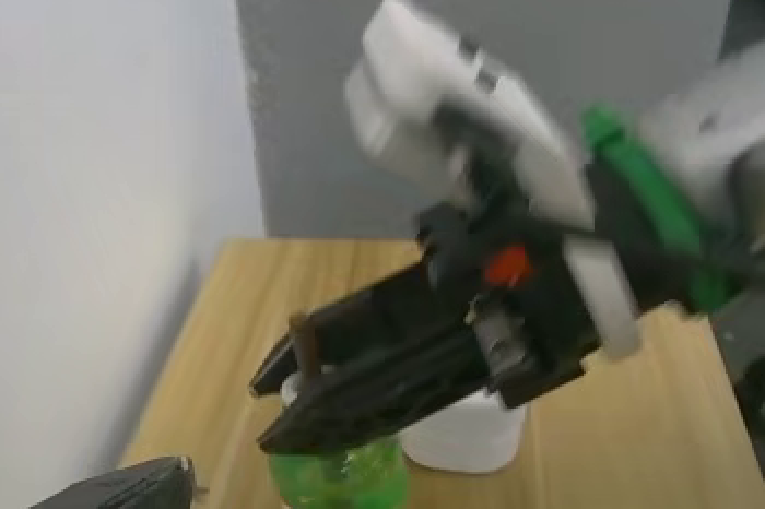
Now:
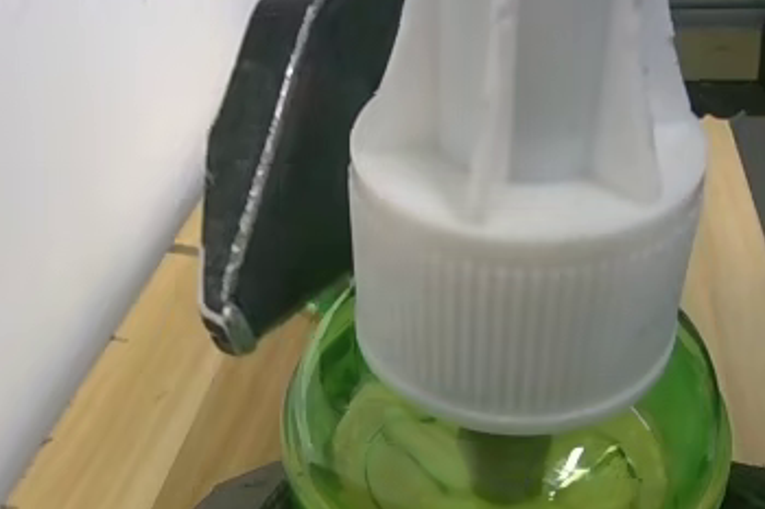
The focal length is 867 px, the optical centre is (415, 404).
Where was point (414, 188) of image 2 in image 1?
moved
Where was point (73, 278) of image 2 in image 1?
out of view
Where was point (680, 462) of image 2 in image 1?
moved
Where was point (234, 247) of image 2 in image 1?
moved
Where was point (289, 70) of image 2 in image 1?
moved
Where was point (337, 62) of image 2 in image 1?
moved
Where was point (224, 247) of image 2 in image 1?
moved
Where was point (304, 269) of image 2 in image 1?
on the gripper
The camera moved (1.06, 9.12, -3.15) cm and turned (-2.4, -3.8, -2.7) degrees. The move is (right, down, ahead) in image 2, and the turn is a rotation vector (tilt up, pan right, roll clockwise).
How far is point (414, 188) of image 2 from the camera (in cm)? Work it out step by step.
Match in image 1: it moved, so can't triangulate
Estimated depth ≈ 5.5 cm
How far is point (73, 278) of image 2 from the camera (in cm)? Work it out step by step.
Match in image 1: out of view, so can't triangulate
Estimated depth ≈ 36.4 cm
